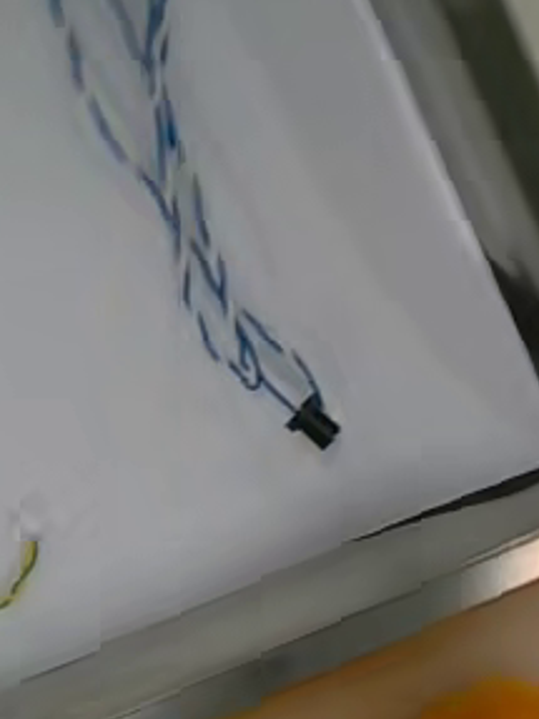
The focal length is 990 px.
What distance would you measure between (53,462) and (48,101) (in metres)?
0.08

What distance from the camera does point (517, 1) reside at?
0.21 meters

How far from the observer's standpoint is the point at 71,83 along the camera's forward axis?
0.21 m

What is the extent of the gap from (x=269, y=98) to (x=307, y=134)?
0.035 feet

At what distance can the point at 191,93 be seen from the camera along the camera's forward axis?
21.2cm

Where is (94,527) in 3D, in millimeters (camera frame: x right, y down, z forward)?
(-41, 40, 240)

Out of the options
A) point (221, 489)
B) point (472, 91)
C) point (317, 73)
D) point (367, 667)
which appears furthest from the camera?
point (367, 667)

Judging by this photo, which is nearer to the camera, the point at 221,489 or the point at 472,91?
the point at 472,91

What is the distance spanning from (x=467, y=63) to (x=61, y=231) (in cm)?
9.5

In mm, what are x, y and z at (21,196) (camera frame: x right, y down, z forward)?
(-53, -35, 221)

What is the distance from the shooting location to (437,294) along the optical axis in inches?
8.45

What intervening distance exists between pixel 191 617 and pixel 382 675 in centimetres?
5.4

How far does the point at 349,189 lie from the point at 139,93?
1.91 inches

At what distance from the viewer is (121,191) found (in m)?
0.22

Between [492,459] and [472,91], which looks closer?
[472,91]

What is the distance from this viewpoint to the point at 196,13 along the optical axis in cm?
20.7

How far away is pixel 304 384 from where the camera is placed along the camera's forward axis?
22.5 centimetres

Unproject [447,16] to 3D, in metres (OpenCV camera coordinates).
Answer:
(0.032, -0.062, 0.179)

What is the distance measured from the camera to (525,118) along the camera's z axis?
7.14 inches

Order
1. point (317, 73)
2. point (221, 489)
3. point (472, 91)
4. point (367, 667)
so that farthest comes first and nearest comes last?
1. point (367, 667)
2. point (221, 489)
3. point (317, 73)
4. point (472, 91)

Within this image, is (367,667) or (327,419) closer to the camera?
(327,419)

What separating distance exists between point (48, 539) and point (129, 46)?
116mm

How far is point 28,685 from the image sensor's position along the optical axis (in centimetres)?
25.0
